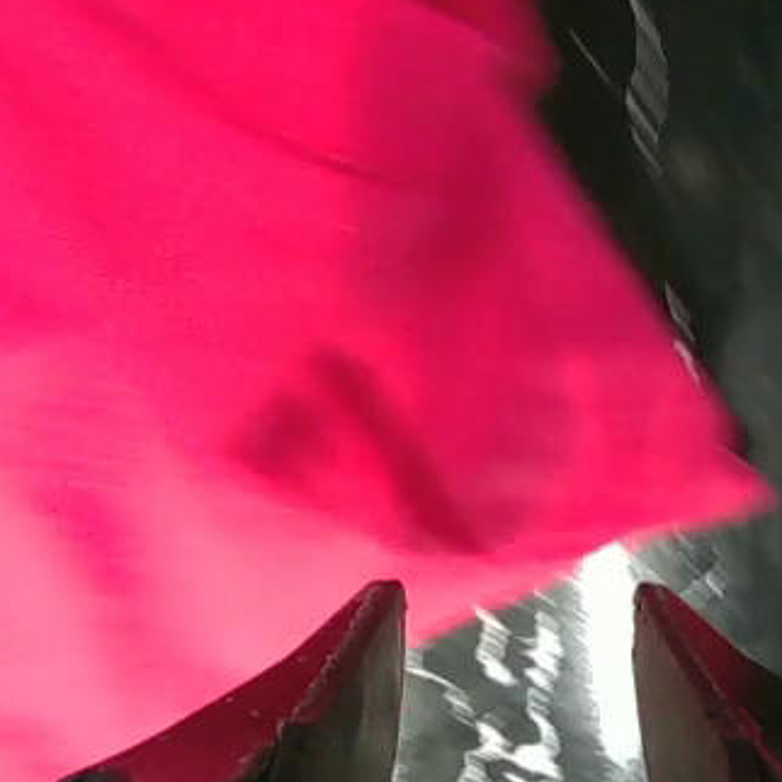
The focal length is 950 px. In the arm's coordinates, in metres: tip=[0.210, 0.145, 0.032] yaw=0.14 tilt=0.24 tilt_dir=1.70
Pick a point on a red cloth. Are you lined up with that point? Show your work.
Red cloth: at (188, 302)
Spot straight below the gripper: (513, 531)
Offset right in the image: about -0.046 m
Offset up in the image: about 0.044 m
Image right, in the arm's axes = (cos(yaw), sin(yaw)) = (cos(0.14), sin(0.14)) = (0.990, 0.140)
Image up, in the arm's axes = (-sin(yaw), cos(yaw)) = (-0.140, 0.990)
Move = offset right * image right + offset up * image up = -0.046 * (0.990, 0.140) + 0.044 * (-0.140, 0.990) = (-0.052, 0.037) m
New position = tip + move = (0.210, 0.145) + (-0.052, 0.037) = (0.158, 0.182) m
Distance to move = sqrt((-0.052)^2 + 0.037^2) = 0.064 m
Lined up (within 0.02 m)? 0.064 >= 0.02, so no
